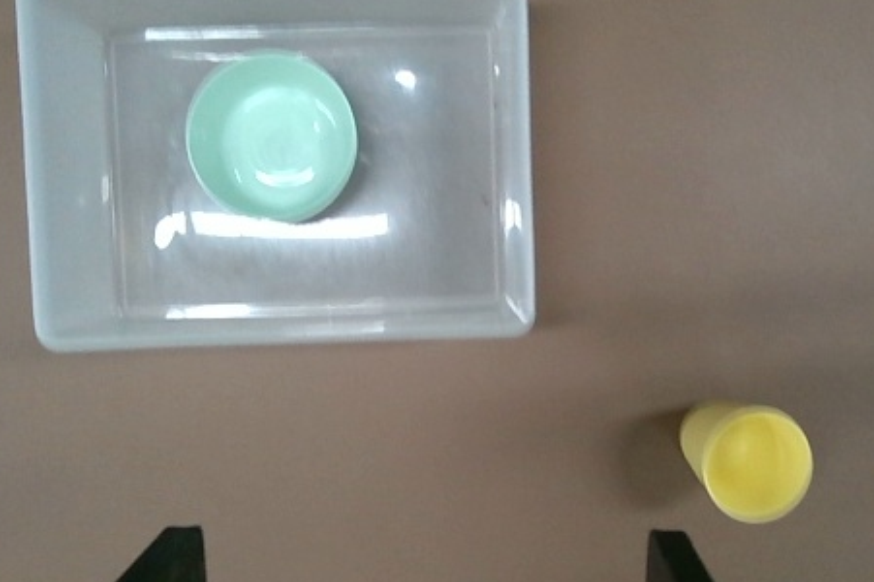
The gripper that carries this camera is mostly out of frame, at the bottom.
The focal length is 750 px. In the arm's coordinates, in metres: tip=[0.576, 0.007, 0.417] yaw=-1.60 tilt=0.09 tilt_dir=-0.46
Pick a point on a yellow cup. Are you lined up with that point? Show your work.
Yellow cup: pixel (749, 452)
Spot straight below the gripper: (441, 369)
Gap right in the image ≈ 0.219 m
Gap up in the image ≈ -0.060 m
Image right, in the arm's axes = (cos(yaw), sin(yaw)) = (cos(-1.60), sin(-1.60)) = (-0.029, -1.000)
Image up, in the arm's axes = (-sin(yaw), cos(yaw)) = (1.000, -0.029)
Move = gap right · image right + gap up · image up = 0.219 · (-0.029, -1.000) + (-0.060) · (1.000, -0.029) = (-0.066, -0.217) m
Target = tip + move = (0.576, 0.007) + (-0.066, -0.217) = (0.510, -0.210) m
Length of the move = √((-0.066)² + (-0.217)²) = 0.227 m
Lined up (within 0.02 m)? 0.227 ≥ 0.02, so no
